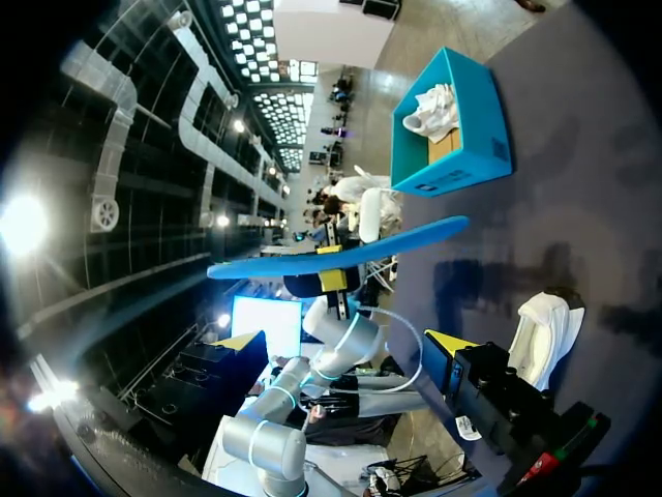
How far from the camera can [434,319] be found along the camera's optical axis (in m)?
0.591

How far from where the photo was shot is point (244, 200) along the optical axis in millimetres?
7196

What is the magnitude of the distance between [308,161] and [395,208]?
230.99 inches

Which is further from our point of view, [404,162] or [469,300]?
[404,162]

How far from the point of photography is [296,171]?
747.7 centimetres

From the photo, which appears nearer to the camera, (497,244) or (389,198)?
(497,244)

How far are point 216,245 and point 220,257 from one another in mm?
430

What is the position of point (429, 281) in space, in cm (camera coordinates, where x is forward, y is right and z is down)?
(64.5, 26.4, 8.3)

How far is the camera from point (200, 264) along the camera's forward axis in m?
5.417

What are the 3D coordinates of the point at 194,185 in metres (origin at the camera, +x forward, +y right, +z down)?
(4.816, -4.218, -1.925)

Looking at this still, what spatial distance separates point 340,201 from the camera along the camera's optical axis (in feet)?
7.499

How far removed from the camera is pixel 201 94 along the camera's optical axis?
3.610m

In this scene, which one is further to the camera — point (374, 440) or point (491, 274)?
point (374, 440)

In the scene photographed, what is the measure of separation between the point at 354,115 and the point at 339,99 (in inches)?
35.23

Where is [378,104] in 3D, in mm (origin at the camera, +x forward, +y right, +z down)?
(3867, 701, -3257)

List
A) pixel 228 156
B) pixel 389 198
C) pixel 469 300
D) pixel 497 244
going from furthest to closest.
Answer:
1. pixel 228 156
2. pixel 389 198
3. pixel 469 300
4. pixel 497 244

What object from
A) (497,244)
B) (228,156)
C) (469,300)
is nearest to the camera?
(497,244)

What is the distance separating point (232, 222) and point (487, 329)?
7.713 metres

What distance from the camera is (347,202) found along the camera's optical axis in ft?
7.257

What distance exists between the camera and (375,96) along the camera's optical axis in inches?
157.01

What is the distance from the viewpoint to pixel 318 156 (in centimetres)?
700.5

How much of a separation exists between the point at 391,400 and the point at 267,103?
8618 millimetres

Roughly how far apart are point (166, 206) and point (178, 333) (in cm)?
334.4
